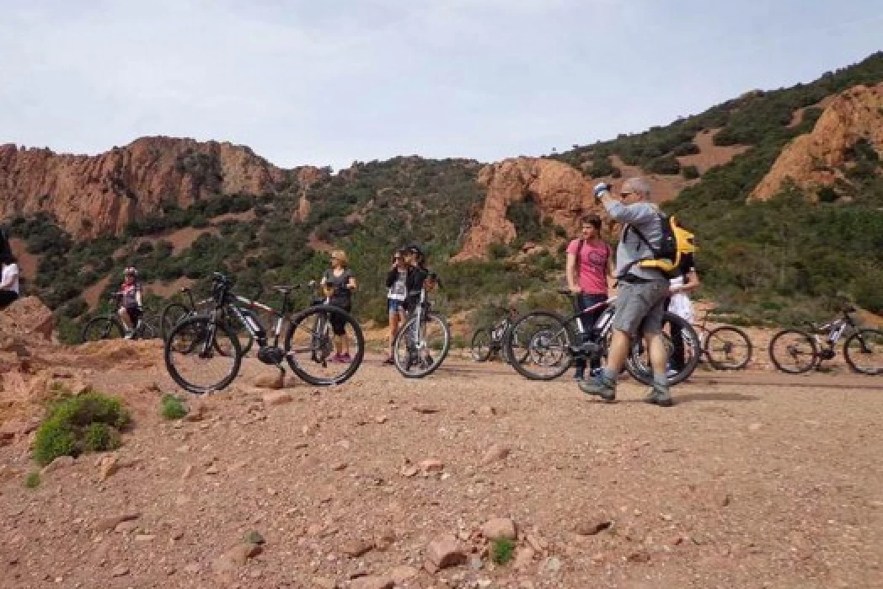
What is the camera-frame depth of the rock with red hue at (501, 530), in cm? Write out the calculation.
Edge pixels: (481, 528), (516, 527)
Physical span across the line of sight ≈ 17.2 cm
Apparent span = sqrt((516 - 481)^2 + (528 - 527)^2) = 35 px
Focal length ≈ 680 px
Depth = focal length * physical span / apparent span = 680 * 17.2 / 35 = 334.2 cm
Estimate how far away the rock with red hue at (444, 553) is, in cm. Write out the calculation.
Edge pixels: (426, 552), (467, 552)
Physical span across the line of sight ≈ 19.4 cm
Apparent span = 467 - 426 = 41 px
Depth = focal length * physical span / apparent span = 680 * 19.4 / 41 = 321.8 cm
